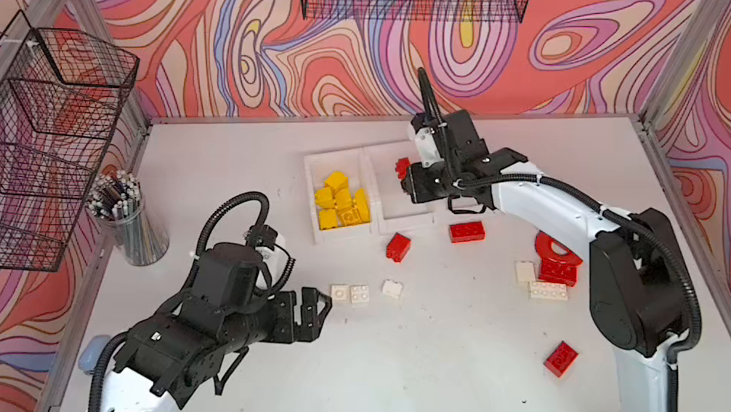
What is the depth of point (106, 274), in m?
0.986
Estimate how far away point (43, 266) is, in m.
0.702
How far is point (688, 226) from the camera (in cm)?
110.6
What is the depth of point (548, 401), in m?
0.844
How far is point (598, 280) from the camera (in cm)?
56.0
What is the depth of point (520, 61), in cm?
117.9
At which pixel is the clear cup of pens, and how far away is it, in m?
(116, 199), 0.885 m
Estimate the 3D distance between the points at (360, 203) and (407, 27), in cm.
38.4
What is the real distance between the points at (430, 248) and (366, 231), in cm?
12.8
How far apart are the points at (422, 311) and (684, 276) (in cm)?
46.8
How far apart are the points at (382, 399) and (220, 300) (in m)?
0.400
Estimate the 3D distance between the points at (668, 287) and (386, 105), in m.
0.814
